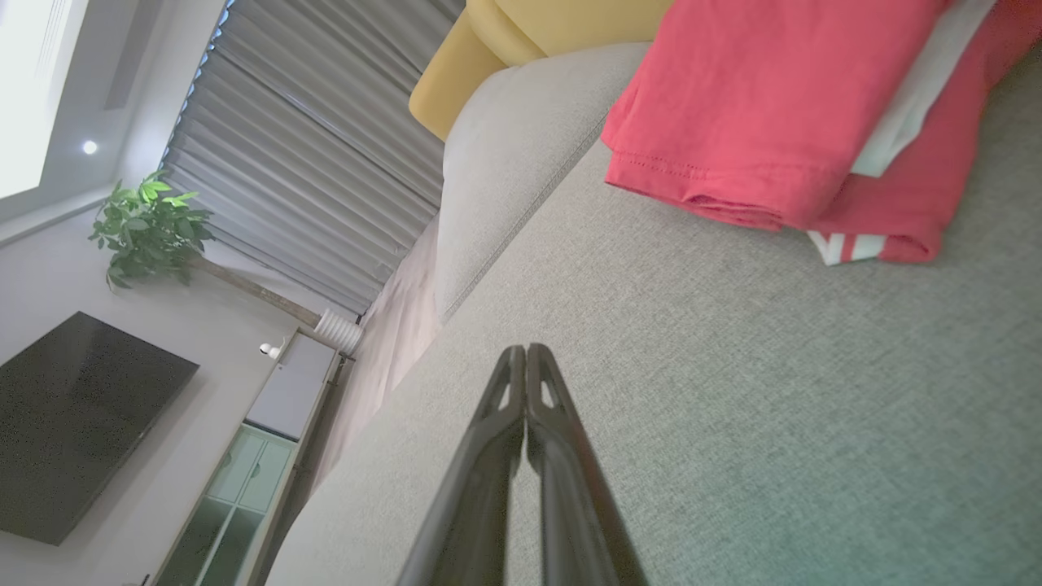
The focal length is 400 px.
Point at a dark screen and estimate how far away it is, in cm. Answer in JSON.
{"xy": [74, 423], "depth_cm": 186.5}
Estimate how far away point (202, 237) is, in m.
2.871
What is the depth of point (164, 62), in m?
2.852
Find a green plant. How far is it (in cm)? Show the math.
Location: (147, 224)
Edge pixels: (122, 287), (172, 194)
Apparent size = √((172 - 122)² + (287 - 194)²) = 106 px
Real size ≈ 74.5 cm
Distance = focal length × real size / apparent size = 400 × 74.5 / 106 = 281.1 cm
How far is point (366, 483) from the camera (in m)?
0.384
